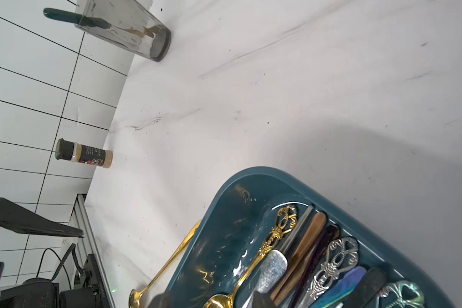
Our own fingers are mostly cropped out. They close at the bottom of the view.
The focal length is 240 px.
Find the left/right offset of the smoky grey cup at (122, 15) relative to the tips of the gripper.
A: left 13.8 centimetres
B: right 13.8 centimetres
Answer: A
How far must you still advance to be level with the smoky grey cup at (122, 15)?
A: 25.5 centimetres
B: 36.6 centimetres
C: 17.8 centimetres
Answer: B
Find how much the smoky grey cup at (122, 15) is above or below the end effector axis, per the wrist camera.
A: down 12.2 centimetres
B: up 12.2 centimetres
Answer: B
